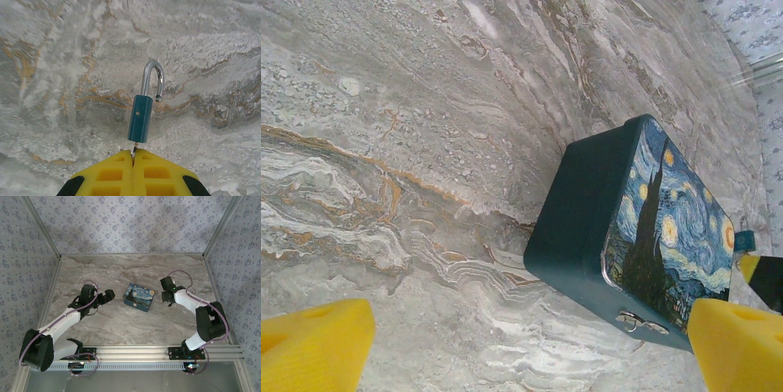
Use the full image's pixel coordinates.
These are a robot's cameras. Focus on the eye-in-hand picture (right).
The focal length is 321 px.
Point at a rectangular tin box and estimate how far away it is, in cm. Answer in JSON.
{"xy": [587, 212], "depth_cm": 20.3}
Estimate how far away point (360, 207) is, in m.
0.171
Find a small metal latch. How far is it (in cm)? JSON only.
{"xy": [643, 322], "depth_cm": 22.1}
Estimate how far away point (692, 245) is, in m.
0.235
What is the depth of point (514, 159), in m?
0.241
